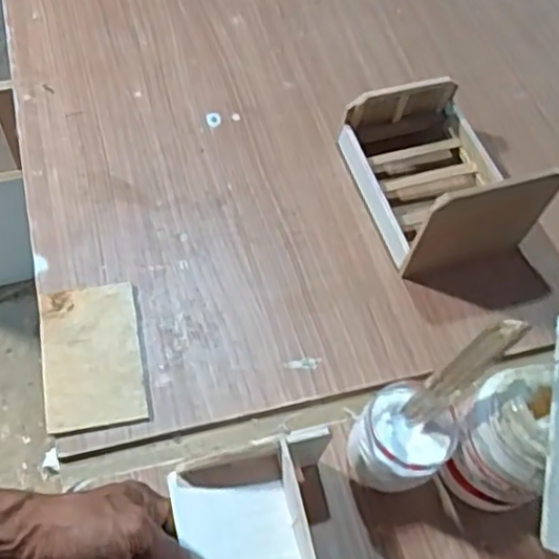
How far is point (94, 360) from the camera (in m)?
0.582
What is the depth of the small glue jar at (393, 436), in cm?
51.0
